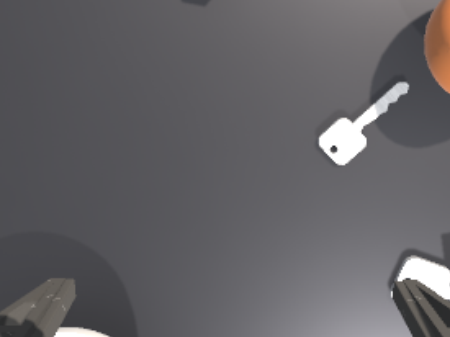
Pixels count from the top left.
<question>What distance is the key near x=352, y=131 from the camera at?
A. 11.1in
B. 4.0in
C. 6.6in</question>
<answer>A</answer>
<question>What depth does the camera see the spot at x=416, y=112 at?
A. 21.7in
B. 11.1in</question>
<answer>B</answer>
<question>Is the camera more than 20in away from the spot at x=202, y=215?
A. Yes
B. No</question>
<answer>B</answer>
